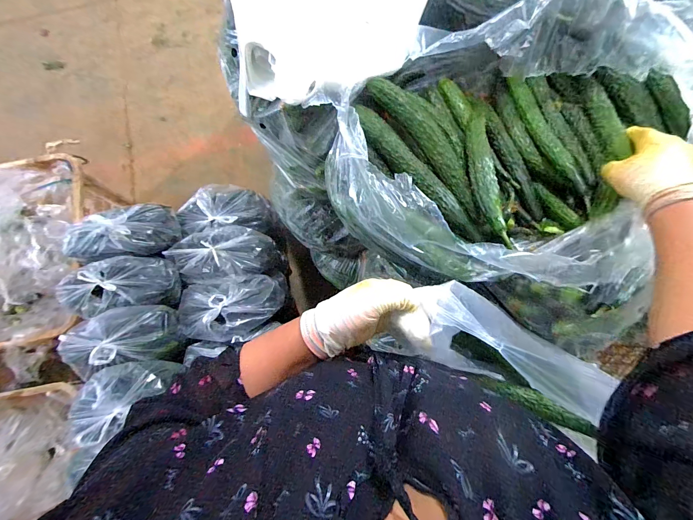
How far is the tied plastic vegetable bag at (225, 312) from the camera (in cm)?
96.8
